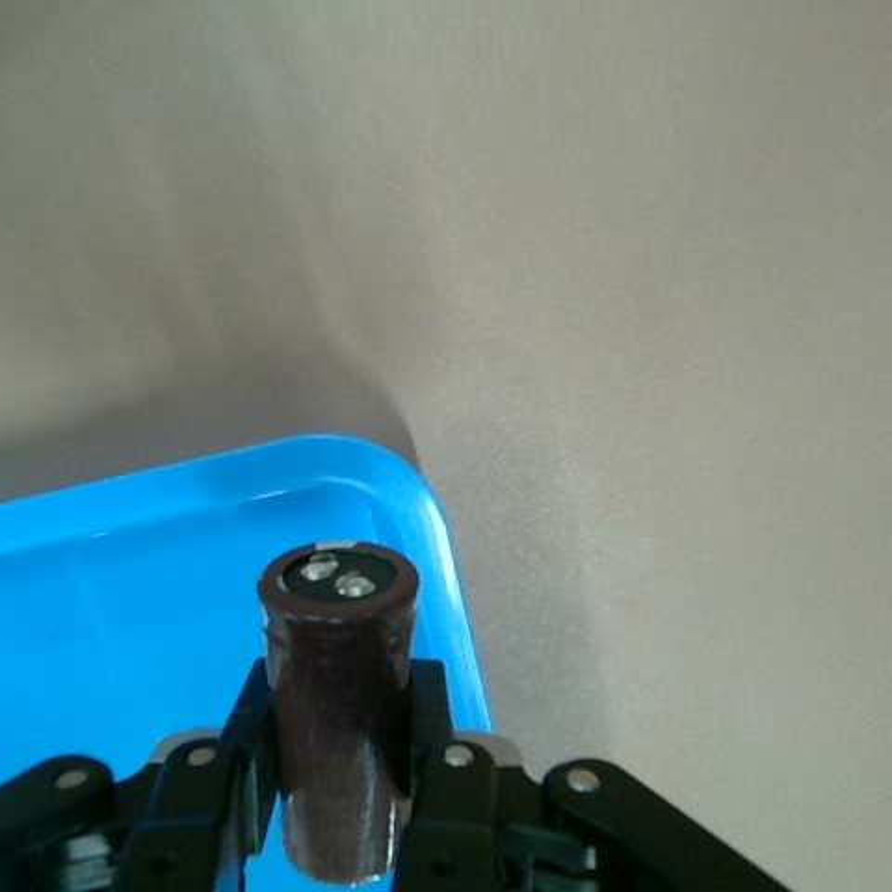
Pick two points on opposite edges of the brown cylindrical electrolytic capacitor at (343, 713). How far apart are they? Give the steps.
Physical size ≈ 2.5 cm
Edges: (275, 713), (407, 713)
Size in pixels = 407 − 275 = 132 px
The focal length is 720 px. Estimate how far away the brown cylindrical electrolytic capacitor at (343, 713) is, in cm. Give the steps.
Depth = focal length × physical size / size in pixels = 720 × 2.5 / 132 = 13.6 cm
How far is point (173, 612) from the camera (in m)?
0.24
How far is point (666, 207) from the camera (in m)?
0.21
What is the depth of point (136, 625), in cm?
24.6
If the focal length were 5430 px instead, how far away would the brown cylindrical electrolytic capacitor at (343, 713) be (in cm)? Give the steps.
Depth = focal length × physical size / size in pixels = 5430 × 2.5 / 132 = 102.8 cm
